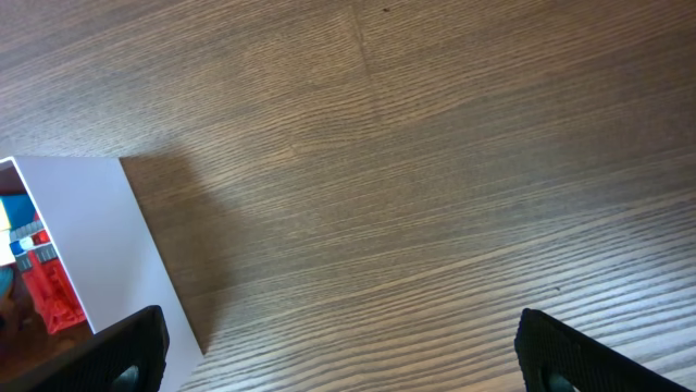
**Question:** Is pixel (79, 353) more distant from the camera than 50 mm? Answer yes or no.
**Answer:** yes

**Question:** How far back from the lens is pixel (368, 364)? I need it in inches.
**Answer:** Somewhere near 11.9 in.

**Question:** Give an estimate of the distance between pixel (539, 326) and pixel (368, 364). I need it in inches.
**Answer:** It comes to 9.8 in.

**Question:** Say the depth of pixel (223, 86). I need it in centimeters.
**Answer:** It's 29.0 cm away.

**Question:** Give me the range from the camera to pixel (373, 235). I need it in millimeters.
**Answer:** It's about 294 mm away.

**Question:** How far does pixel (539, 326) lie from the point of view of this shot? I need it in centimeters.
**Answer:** Looks like 8.4 cm.

